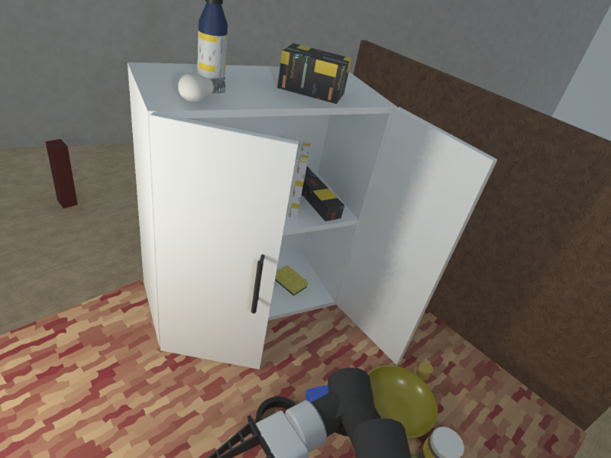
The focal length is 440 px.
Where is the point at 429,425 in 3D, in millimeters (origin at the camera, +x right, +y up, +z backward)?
(268, -424, -945)

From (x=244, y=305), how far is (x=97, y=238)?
1854 millimetres

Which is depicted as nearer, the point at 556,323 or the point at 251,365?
the point at 251,365

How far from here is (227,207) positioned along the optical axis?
76.0 cm

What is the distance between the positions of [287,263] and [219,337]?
0.396 metres

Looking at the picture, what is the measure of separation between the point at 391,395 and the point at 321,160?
611mm

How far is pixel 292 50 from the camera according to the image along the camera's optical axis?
82.8cm

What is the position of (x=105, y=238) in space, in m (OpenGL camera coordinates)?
(-1.115, -0.053, -2.447)

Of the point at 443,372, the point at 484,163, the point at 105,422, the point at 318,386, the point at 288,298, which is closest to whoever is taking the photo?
the point at 484,163

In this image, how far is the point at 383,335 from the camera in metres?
1.106

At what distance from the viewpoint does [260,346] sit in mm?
971

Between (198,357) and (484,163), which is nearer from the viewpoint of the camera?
(484,163)

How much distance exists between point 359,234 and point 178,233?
17.84 inches

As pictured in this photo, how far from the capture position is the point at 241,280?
859 millimetres

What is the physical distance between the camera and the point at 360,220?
1055 mm

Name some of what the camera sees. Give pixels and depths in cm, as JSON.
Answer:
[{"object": "bottle", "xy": [212, 40], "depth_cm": 76.0}, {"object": "box", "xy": [313, 72], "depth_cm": 82.5}, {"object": "cylinder", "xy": [425, 370], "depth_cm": 106.4}, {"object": "sponge", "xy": [290, 280], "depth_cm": 122.2}]

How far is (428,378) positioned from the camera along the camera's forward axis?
1.074 meters

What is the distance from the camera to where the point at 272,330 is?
1121 mm
